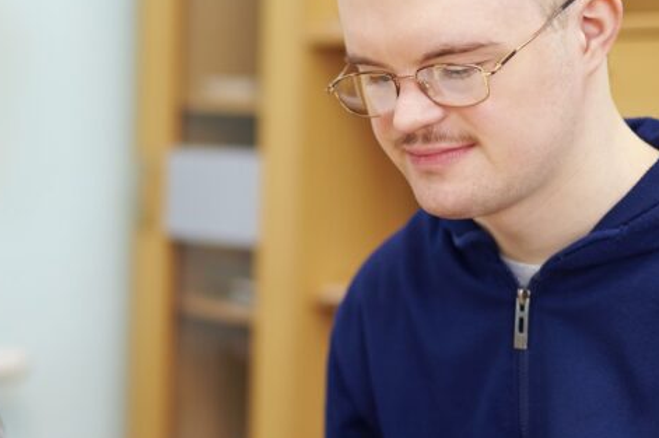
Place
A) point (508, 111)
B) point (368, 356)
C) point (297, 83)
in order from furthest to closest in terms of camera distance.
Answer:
point (297, 83), point (368, 356), point (508, 111)

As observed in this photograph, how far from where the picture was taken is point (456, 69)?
119cm

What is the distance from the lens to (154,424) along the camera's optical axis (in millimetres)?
3281

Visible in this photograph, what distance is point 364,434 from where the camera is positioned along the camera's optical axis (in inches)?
57.5

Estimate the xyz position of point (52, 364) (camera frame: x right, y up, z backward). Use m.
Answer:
(-0.59, -0.31, -3.28)

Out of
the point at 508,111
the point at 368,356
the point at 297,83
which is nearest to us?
the point at 508,111

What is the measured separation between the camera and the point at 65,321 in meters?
3.29

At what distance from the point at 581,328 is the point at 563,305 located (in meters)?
0.02

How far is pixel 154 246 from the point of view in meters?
3.28

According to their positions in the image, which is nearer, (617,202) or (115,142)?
(617,202)

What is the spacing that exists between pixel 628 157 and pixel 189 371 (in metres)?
2.09

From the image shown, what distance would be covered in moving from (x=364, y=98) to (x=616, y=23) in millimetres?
210

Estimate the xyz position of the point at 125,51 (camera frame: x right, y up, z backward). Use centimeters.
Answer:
(-44, 37, -337)

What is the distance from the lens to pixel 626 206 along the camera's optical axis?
1.26 metres

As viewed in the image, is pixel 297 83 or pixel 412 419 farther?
pixel 297 83

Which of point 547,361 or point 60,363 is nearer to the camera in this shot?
point 547,361

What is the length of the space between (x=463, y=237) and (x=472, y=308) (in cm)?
6

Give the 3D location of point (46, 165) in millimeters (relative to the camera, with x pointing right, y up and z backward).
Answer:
(-595, 113, -3248)

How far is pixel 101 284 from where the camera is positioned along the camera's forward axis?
3347mm

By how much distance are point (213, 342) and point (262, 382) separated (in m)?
0.23

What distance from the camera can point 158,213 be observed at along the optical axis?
10.8 feet

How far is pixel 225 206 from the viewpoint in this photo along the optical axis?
10.2ft

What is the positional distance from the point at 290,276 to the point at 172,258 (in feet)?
1.35
